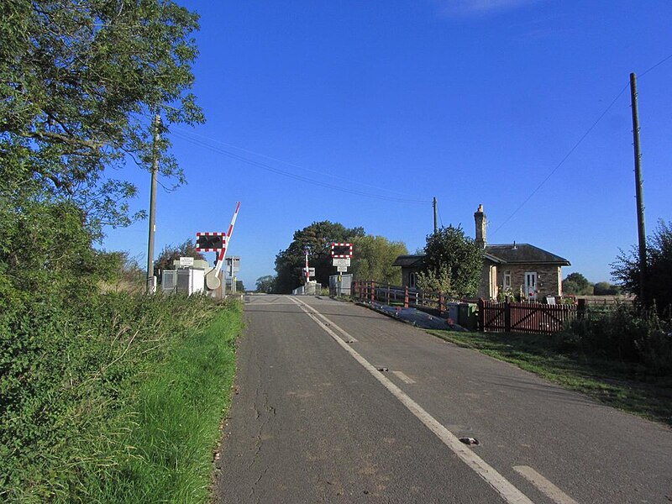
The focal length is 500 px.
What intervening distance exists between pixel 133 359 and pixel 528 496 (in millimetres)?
4125

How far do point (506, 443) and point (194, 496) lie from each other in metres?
3.43

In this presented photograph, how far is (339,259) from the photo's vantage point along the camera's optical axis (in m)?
36.6

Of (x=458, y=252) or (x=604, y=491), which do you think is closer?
(x=604, y=491)

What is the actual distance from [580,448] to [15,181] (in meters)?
6.62

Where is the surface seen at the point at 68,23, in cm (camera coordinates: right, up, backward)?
(-326, 278, -615)

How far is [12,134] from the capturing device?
210 inches

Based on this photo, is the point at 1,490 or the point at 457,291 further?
the point at 457,291

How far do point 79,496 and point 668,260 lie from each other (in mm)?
17100

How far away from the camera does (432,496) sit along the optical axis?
4.24 meters

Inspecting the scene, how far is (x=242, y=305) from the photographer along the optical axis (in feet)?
79.2

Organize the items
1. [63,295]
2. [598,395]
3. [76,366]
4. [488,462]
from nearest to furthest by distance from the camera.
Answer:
1. [76,366]
2. [488,462]
3. [63,295]
4. [598,395]

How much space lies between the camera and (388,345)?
13.6 metres

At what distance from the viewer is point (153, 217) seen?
17.9 metres

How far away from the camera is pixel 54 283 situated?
6.02 meters

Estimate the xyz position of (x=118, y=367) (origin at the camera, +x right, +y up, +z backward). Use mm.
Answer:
(-2013, -1071, -4676)

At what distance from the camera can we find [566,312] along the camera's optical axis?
16.7 meters

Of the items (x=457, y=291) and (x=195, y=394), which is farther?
(x=457, y=291)

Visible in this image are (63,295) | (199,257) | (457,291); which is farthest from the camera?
(199,257)

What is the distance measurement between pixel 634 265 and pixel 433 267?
14.8 metres

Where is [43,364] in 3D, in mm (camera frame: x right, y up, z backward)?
(-2008, -769, -3459)

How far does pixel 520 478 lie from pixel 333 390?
3902mm

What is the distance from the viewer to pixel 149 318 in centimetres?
806
